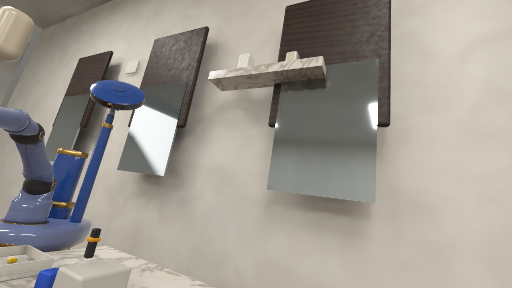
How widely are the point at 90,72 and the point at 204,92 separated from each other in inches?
76.33

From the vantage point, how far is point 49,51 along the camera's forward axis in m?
4.378

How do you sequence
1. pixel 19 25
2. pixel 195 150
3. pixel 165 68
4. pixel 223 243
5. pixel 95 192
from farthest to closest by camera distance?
pixel 95 192
pixel 165 68
pixel 195 150
pixel 223 243
pixel 19 25

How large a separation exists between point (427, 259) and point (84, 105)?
11.986 ft

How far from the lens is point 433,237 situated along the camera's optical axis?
1210mm

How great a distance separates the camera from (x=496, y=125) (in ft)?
4.053

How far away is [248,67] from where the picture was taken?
5.489 ft

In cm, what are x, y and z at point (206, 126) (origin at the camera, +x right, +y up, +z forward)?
(-46.8, 16.5, 211.9)

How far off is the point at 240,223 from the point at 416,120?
1380 mm

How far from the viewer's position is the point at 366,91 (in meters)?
1.403

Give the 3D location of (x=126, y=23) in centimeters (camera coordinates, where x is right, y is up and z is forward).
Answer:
(-195.3, 181.7, 338.2)

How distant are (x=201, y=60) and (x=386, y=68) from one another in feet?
5.282

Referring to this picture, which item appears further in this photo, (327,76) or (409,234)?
(327,76)

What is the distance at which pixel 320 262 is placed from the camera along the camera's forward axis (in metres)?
1.400

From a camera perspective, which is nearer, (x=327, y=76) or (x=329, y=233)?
(x=329, y=233)

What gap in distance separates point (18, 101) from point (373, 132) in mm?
6079

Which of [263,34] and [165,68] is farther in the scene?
[165,68]

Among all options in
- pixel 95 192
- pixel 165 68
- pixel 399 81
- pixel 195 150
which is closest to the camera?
pixel 399 81

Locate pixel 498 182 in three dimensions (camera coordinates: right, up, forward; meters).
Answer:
(1.261, -0.200, 1.166)

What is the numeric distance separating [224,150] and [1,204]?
154.87 inches

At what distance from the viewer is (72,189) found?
125.6 cm

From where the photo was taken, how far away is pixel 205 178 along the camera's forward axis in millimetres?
1950

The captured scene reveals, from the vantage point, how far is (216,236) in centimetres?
174.7
